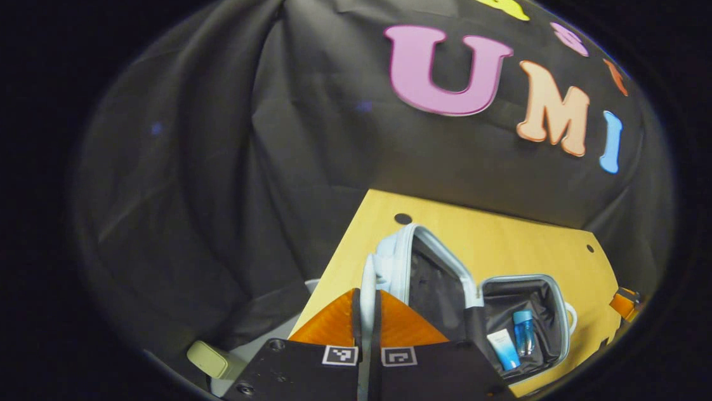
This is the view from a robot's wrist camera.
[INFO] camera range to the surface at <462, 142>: 491 millimetres.
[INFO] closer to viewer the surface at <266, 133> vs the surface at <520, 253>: The surface at <520, 253>.
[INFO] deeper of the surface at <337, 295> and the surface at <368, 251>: The surface at <368, 251>.
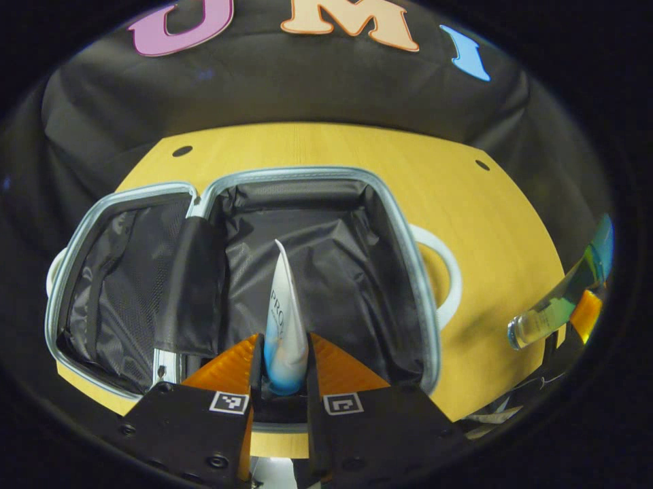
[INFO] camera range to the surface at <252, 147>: 421 millimetres.
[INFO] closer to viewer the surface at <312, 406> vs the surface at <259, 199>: The surface at <312, 406>.
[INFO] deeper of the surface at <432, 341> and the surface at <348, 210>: The surface at <348, 210>.
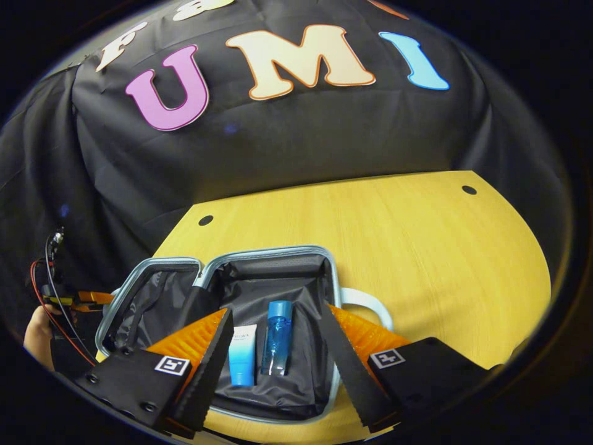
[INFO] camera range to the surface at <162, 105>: 395 millimetres.
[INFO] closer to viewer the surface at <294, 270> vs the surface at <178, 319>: The surface at <178, 319>.
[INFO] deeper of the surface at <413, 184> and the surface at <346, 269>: The surface at <413, 184>.
